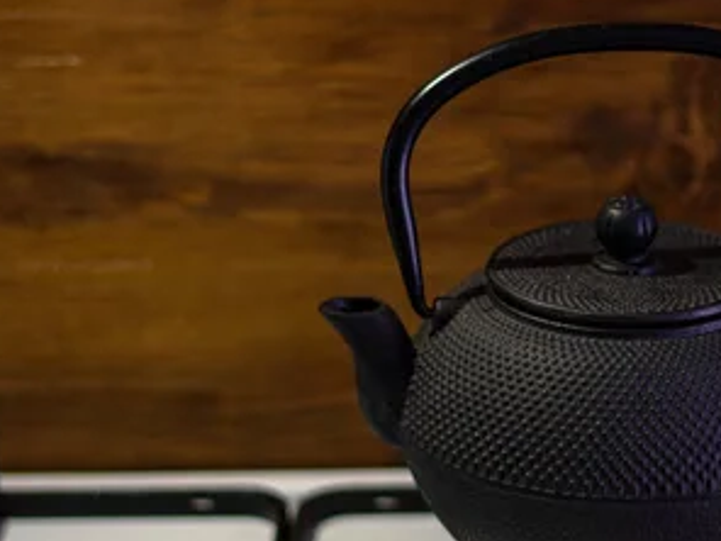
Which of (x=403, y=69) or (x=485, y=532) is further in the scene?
(x=403, y=69)

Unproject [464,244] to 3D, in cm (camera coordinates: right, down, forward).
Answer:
(6, -2, 110)

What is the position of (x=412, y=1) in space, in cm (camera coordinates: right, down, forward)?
(3, -16, 105)

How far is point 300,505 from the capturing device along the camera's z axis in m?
1.07

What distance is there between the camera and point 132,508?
1.09 m

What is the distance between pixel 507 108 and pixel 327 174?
0.38 ft

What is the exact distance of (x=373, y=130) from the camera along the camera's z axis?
107 centimetres

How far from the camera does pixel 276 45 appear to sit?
1.06 metres

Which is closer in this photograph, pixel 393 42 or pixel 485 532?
pixel 485 532

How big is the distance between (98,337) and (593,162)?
0.33 meters

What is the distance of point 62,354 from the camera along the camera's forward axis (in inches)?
44.5

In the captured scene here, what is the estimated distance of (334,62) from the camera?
106 cm

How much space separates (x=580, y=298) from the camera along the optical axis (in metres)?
0.84

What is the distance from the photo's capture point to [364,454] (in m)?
1.15

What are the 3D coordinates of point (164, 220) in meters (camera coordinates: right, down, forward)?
(-0.12, -0.03, 1.10)

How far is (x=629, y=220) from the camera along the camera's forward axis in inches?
33.5

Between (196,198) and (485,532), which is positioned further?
(196,198)

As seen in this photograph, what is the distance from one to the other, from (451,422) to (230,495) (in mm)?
279

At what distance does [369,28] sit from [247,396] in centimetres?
25

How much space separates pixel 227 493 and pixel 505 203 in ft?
0.81

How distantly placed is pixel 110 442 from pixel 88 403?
3 centimetres
